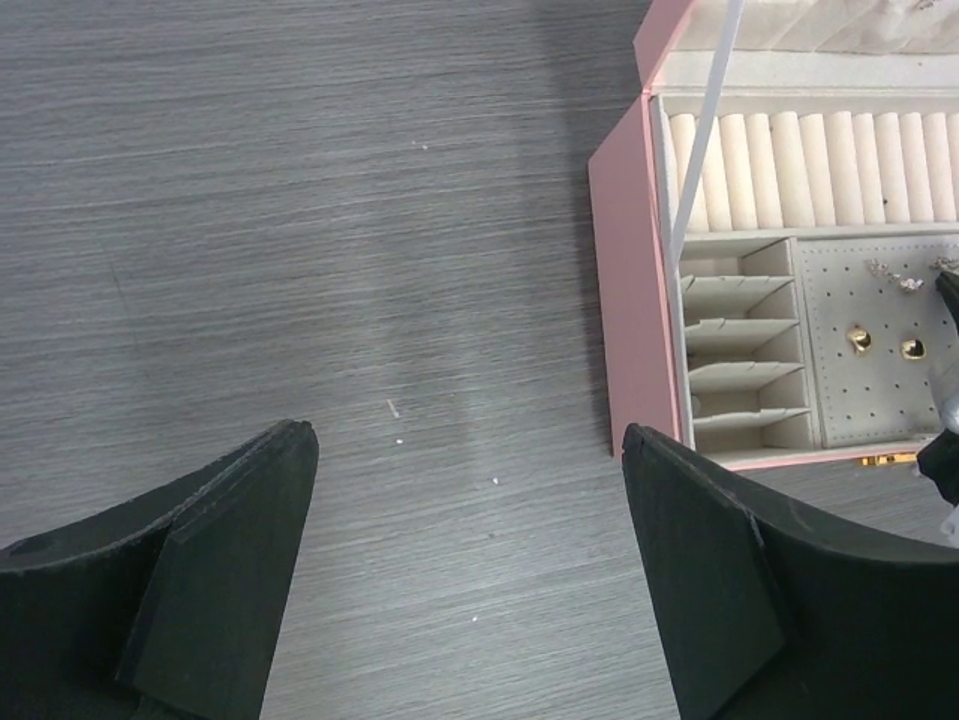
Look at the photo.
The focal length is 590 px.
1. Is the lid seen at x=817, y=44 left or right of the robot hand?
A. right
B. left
A
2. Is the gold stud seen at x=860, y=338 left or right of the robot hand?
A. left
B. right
B
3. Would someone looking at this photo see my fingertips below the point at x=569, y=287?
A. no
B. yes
B
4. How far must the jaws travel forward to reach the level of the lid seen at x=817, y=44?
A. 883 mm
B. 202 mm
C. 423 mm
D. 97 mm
B
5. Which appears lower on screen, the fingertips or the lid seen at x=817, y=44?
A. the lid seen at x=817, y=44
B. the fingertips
B
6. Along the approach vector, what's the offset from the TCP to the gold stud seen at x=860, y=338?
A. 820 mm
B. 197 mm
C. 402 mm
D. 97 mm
D
